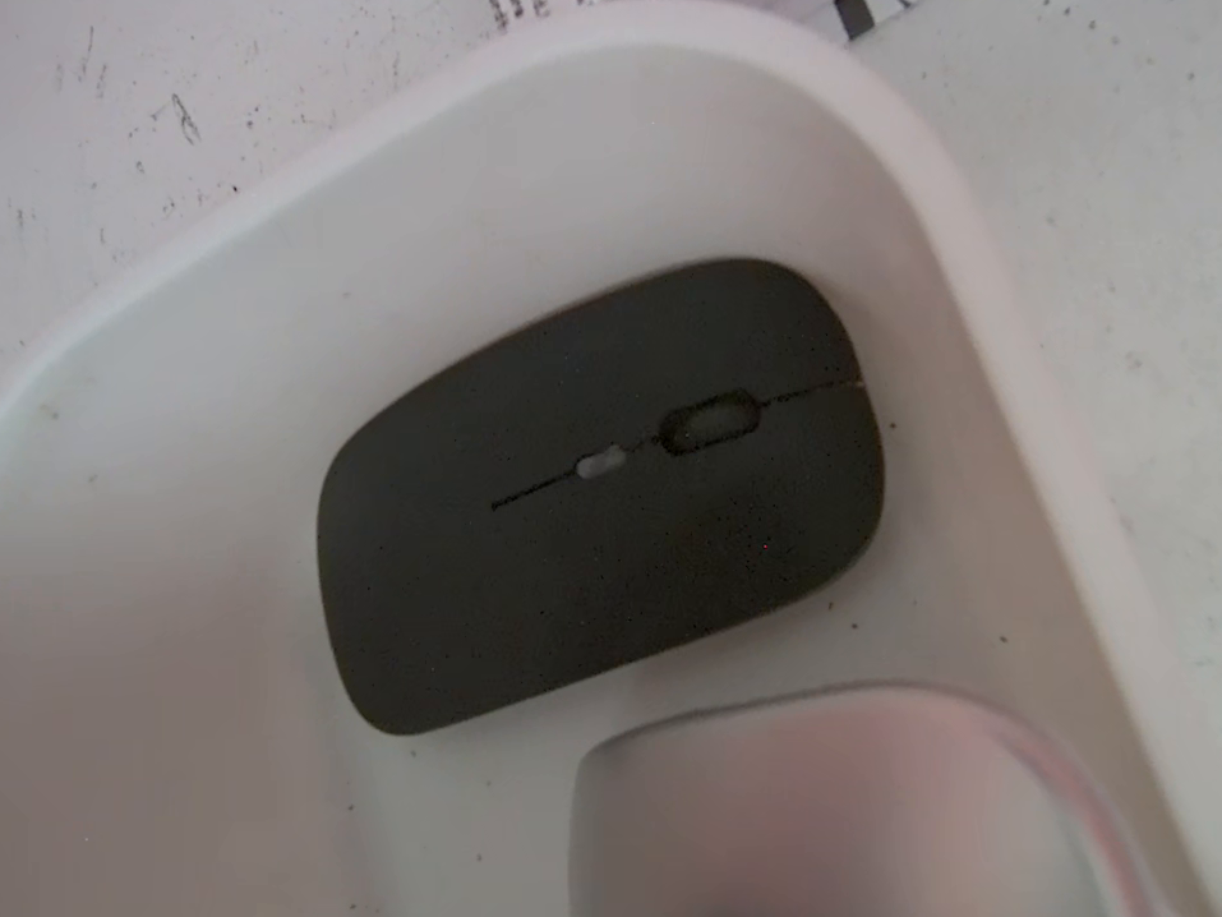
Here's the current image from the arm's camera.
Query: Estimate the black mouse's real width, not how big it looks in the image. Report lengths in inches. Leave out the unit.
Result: 2
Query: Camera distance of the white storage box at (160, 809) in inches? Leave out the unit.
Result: 6
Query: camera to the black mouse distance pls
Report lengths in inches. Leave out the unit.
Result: 5
